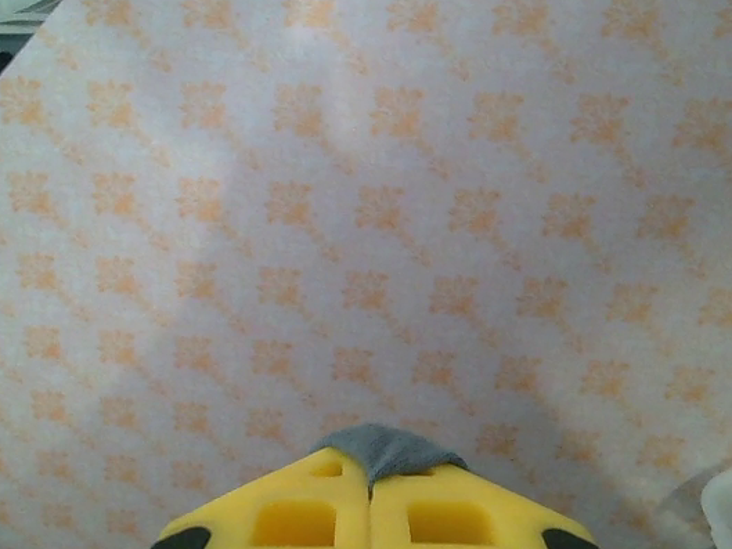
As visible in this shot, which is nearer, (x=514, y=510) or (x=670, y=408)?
(x=514, y=510)

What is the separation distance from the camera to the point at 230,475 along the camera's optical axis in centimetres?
70.7

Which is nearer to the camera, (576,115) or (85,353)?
(576,115)

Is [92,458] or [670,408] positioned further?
[92,458]

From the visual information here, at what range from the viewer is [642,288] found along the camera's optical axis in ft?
1.813

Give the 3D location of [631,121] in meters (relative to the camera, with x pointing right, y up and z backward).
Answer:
(0.247, 0.143, -0.492)

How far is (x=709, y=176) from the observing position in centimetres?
50.3

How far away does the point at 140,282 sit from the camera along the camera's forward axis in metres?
0.613

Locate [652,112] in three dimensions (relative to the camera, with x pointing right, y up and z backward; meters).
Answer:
(0.264, 0.149, -0.487)

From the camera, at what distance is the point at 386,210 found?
55.1cm

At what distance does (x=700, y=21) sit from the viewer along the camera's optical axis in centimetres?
45.3

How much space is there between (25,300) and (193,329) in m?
0.203

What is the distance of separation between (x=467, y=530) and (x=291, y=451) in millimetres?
646

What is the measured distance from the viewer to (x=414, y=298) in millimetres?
585

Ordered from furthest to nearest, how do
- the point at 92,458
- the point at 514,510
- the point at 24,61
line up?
1. the point at 92,458
2. the point at 24,61
3. the point at 514,510

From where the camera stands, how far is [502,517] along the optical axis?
0.067 m

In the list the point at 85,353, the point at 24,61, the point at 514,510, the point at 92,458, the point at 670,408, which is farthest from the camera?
the point at 92,458

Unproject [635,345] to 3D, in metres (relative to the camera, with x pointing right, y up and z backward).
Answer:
(0.291, -0.076, -0.577)

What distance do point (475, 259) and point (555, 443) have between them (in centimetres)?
25.2

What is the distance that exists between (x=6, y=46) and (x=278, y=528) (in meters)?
3.338

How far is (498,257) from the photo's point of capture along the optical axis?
55.7cm

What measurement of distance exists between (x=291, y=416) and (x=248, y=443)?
0.237 feet

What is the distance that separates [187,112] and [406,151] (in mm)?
220
